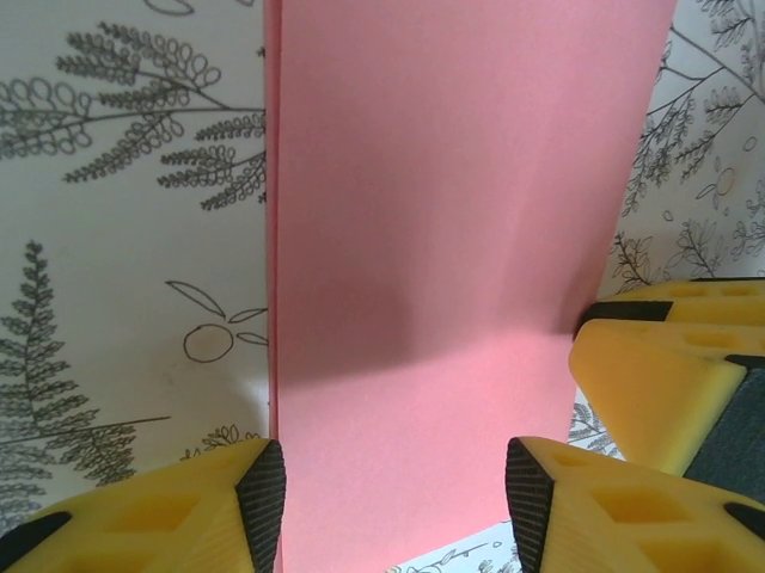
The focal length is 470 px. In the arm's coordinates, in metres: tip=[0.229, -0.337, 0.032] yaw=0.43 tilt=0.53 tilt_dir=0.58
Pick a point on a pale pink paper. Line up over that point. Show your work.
Pale pink paper: at (458, 134)
Going straight down, the gripper lands at: (358, 413)
Gap right in the picture ~ 0.024 m
Gap up in the picture ~ 0.060 m
Picture right, in the arm's axes = (cos(yaw), sin(yaw)) = (cos(0.43), sin(0.43)) = (0.909, 0.417)
Picture up, in the arm's axes = (-sin(yaw), cos(yaw)) = (-0.417, 0.909)
Move = gap right * picture right + gap up * picture up = 0.024 * (0.909, 0.417) + 0.060 * (-0.417, 0.909) = (-0.003, 0.065) m
Goal = tip + move = (0.229, -0.337) + (-0.003, 0.065) = (0.226, -0.272) m
Distance to move = sqrt((-0.003)**2 + 0.065**2) = 0.065 m
Already lined up (within 0.02 m)? 0.065 >= 0.02, so no
